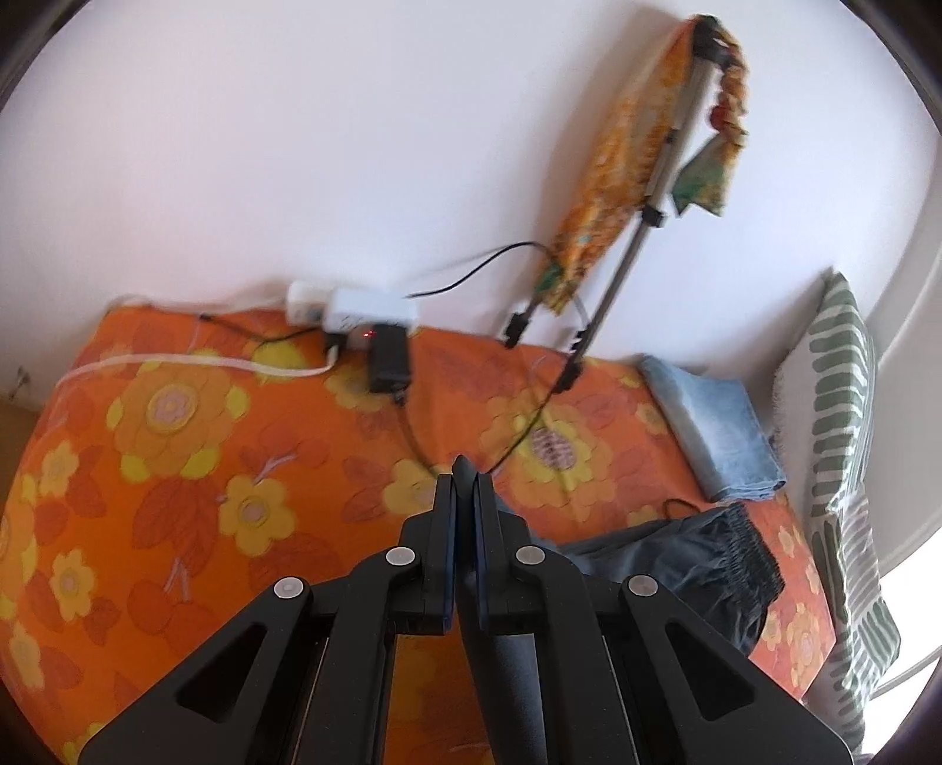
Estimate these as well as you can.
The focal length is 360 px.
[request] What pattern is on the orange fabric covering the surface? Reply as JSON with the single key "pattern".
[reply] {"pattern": "floral"}
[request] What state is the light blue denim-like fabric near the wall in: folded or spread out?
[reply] Folded
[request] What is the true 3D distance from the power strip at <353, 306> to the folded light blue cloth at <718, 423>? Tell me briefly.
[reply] Looks like 0.561 metres.
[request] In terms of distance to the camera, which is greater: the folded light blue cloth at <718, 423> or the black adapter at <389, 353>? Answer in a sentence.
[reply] I'd go with the folded light blue cloth.
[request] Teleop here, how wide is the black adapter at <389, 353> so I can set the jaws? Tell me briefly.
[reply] About 0.040 metres across.
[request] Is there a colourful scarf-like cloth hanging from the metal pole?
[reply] Yes, a colourful scarf-like cloth is draped over the pole.
